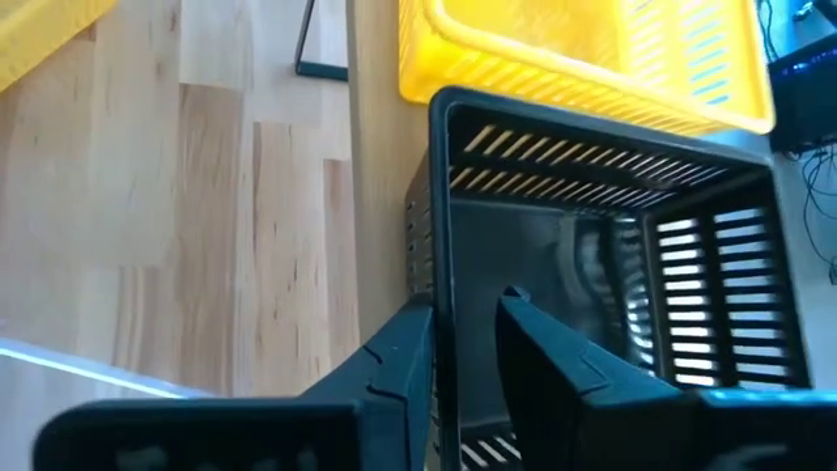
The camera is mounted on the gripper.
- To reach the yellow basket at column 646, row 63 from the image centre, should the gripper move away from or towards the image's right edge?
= towards
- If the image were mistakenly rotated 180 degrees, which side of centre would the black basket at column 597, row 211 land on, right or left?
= left
